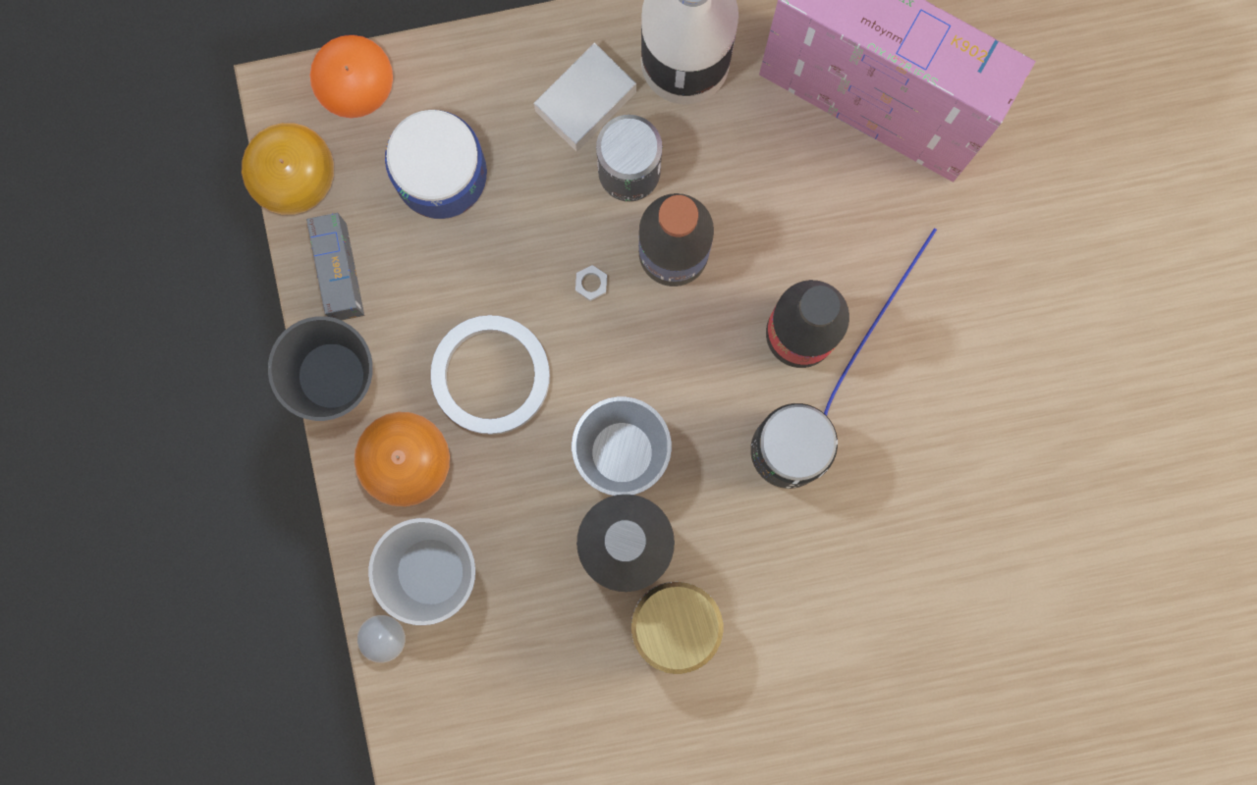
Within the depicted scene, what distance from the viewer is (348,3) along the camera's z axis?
2979mm

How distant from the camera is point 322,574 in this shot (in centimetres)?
293.5

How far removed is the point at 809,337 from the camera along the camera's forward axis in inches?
82.25

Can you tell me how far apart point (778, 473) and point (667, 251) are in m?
0.20

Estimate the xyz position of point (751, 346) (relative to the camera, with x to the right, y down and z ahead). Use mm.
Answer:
(105, -39, 2257)

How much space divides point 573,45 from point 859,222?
28.8 cm

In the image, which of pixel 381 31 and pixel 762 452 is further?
pixel 381 31

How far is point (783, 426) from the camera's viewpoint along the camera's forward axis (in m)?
2.11

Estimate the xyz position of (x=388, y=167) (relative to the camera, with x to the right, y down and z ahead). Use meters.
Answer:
(-0.197, -0.185, 2.181)

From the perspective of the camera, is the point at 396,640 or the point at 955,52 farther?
the point at 396,640

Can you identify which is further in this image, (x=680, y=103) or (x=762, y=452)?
(x=680, y=103)

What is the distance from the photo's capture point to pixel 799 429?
2.11 m

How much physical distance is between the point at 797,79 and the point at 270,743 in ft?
3.61

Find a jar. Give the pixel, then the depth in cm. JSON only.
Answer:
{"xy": [793, 445], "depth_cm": 211.3}

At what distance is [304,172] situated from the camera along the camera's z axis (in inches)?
86.65

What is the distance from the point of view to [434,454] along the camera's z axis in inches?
86.18

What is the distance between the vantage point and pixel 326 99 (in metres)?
2.22

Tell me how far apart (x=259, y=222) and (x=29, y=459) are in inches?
14.39
